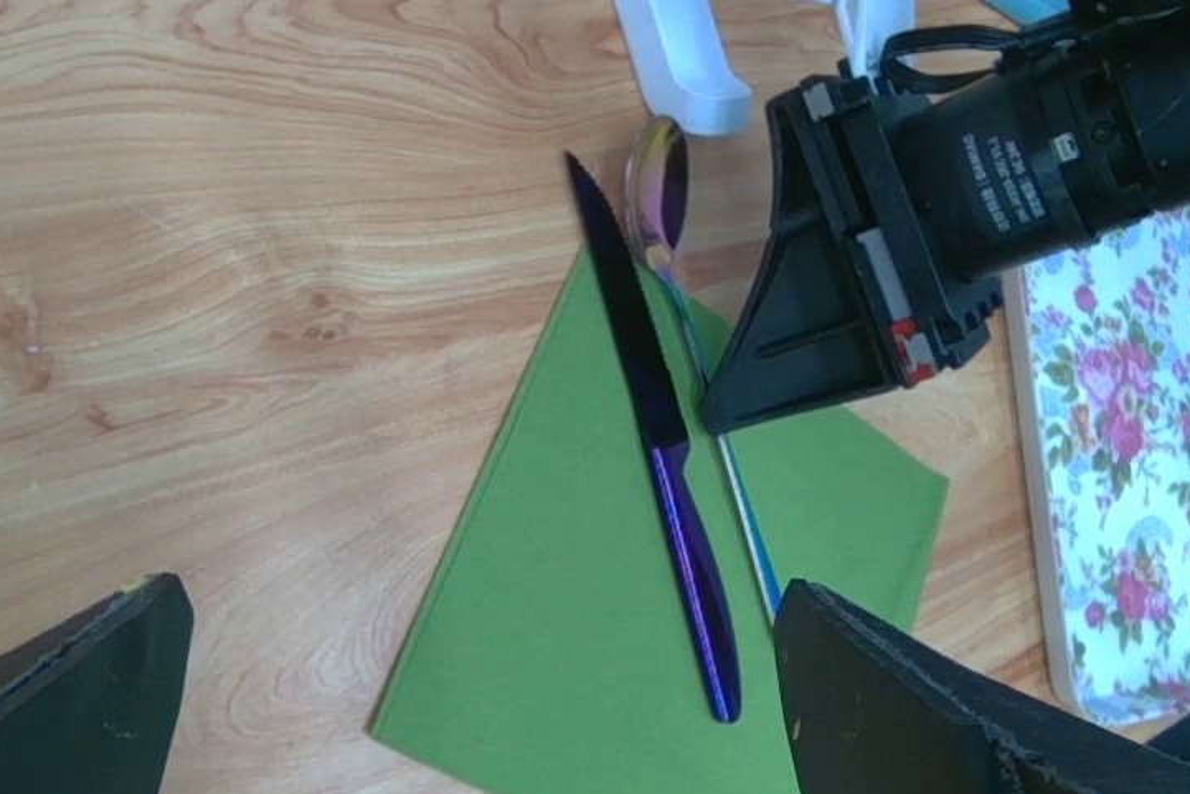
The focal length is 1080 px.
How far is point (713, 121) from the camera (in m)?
0.40
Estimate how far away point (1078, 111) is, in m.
0.29
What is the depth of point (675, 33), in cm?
40.1
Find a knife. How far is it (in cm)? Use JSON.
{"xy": [667, 487], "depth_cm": 39.3}
